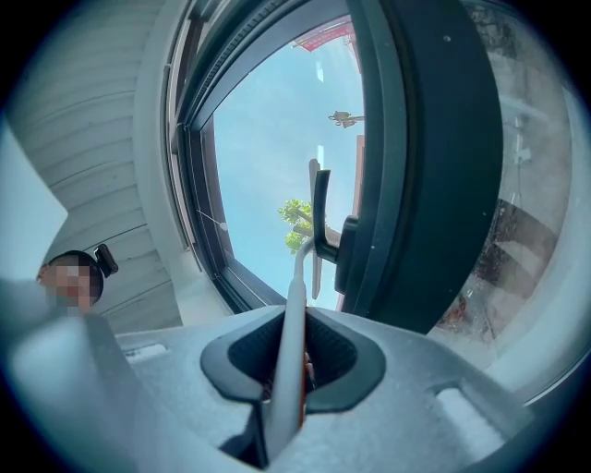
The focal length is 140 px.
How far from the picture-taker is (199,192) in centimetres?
54.0

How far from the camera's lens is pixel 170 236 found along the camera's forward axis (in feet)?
3.41

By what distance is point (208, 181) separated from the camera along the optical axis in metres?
0.58

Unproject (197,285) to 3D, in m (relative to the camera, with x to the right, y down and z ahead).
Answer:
(-0.588, 0.290, 0.709)

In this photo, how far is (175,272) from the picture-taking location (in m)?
0.82

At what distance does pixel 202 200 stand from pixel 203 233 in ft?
0.50

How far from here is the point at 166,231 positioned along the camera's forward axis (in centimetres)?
101.1

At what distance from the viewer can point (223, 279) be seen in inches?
26.78

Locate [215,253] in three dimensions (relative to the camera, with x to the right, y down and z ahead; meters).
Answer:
(-0.426, 0.087, 0.683)

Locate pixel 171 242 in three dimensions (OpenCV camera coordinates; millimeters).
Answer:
(-1169, 50, 1060)

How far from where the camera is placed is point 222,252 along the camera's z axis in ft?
2.43

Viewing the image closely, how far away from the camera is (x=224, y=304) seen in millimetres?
608

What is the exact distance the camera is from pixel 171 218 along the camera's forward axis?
38.79 inches
